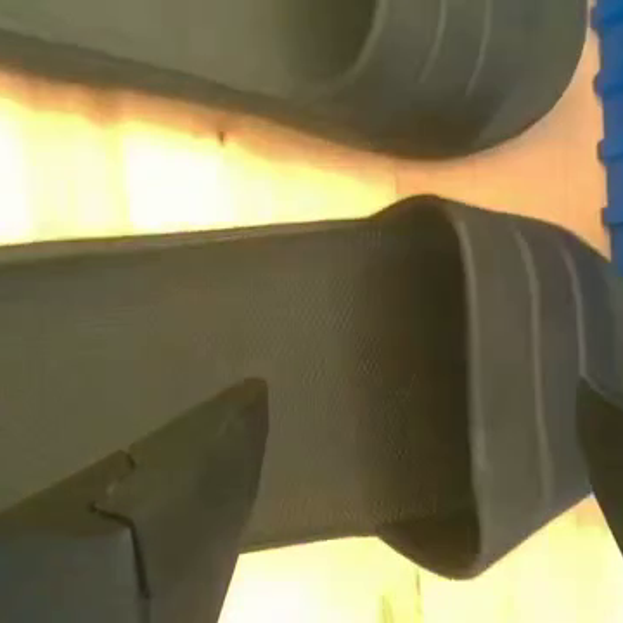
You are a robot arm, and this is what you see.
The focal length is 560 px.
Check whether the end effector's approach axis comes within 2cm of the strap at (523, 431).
No.
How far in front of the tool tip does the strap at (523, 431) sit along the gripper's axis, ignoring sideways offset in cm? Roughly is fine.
About 4cm.
